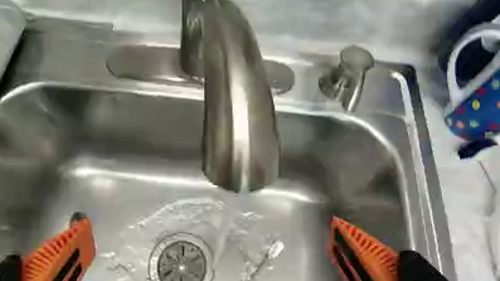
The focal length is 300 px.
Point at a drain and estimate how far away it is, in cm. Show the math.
Position in the image: (179, 270)
Endpoints: (149, 266), (210, 266)
Size in pixels = 210 - 149 = 61 px
True size ≈ 10.9 cm
Distance = focal length · true size / size in pixels = 300 · 10.9 / 61 = 53.6 cm
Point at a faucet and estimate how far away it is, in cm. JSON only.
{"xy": [221, 56], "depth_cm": 18.2}
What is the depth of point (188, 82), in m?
0.408
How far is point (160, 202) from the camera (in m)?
0.561
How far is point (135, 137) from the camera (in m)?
0.506
